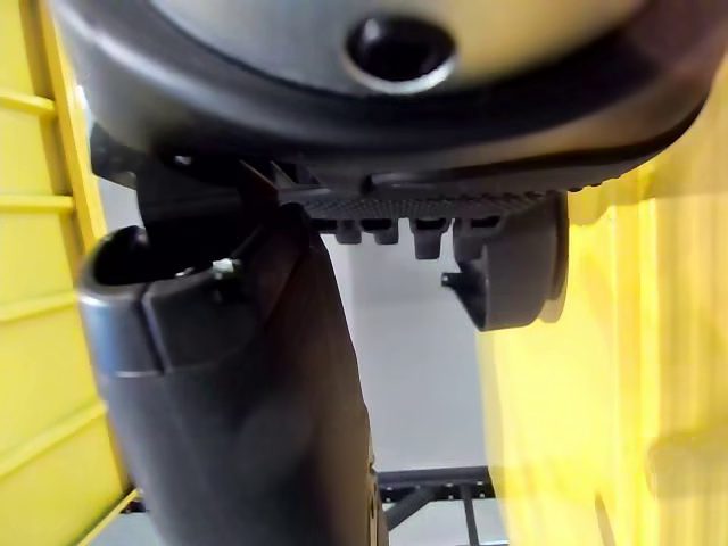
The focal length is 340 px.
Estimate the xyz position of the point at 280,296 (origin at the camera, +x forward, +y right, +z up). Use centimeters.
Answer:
(6.0, -1.6, -0.3)

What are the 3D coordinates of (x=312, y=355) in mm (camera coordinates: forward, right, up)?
(66, -11, -15)

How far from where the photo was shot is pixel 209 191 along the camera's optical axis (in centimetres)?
6.5

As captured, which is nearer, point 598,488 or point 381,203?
point 381,203

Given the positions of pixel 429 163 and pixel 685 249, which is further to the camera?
pixel 685 249

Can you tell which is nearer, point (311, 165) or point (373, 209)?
point (311, 165)

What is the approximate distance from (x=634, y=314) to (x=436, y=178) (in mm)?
90

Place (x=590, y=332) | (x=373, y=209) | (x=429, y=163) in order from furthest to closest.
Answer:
(x=590, y=332) → (x=373, y=209) → (x=429, y=163)

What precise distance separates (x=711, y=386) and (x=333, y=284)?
0.380 feet

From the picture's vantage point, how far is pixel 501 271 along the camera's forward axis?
0.16 metres

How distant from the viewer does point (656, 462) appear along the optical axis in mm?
110

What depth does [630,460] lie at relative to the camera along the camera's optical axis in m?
0.12

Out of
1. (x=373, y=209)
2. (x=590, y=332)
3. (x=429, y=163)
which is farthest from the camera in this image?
(x=590, y=332)

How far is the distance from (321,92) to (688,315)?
4.60 inches

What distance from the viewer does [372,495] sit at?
0.09 meters

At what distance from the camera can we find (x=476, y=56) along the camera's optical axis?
48mm

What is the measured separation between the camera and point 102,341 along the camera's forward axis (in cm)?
4.8

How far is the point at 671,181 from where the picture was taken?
0.308ft

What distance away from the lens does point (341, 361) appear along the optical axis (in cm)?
7.9

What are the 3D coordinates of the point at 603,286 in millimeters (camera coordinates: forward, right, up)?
(122, 82, -2)

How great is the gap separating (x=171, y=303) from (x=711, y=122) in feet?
0.42

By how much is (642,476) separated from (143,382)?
5.78 inches
